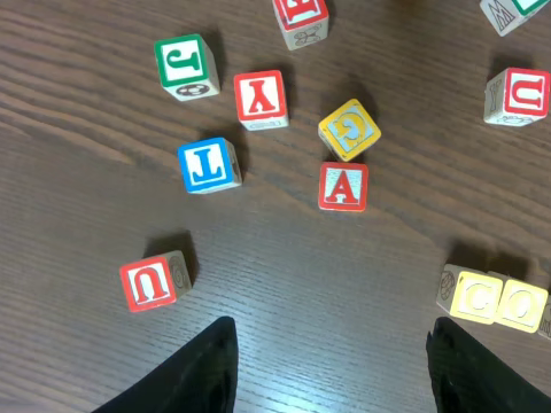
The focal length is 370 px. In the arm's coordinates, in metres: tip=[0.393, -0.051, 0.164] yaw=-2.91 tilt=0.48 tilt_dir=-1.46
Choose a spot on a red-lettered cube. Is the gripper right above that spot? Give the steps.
Red-lettered cube: at (257, 86)
Where the gripper would land: (314, 259)
Gap right in the image: about -0.037 m
Gap up in the image: about 0.112 m
Image right, in the arm's axes = (cos(yaw), sin(yaw)) = (cos(-2.91), sin(-2.91)) = (-0.973, -0.230)
Image up, in the arm's axes = (-sin(yaw), cos(yaw)) = (0.230, -0.973)
Move = gap right * image right + gap up * image up = -0.037 * (-0.973, -0.230) + 0.112 * (0.230, -0.973) = (0.062, -0.100) m
Target = tip + move = (0.393, -0.051) + (0.062, -0.100) = (0.455, -0.151) m
Length of the move = sqrt(0.062^2 + (-0.100)^2) = 0.118 m
Lined up (within 0.02 m)? 0.118 >= 0.02, so no
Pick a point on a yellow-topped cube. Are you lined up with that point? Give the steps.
Yellow-topped cube: at (349, 132)
Where the gripper would land: (314, 259)
Gap right in the image: about 0.021 m
Gap up in the image: about 0.083 m
Image right, in the arm's axes = (cos(yaw), sin(yaw)) = (cos(-2.91), sin(-2.91)) = (-0.973, -0.230)
Image up, in the arm's axes = (-sin(yaw), cos(yaw)) = (0.230, -0.973)
Move = gap right * image right + gap up * image up = 0.021 * (-0.973, -0.230) + 0.083 * (0.230, -0.973) = (-0.001, -0.086) m
Target = tip + move = (0.393, -0.051) + (-0.001, -0.086) = (0.392, -0.137) m
Length of the move = sqrt((-0.001)^2 + (-0.086)^2) = 0.086 m
Lined up (within 0.02 m)? 0.086 >= 0.02, so no
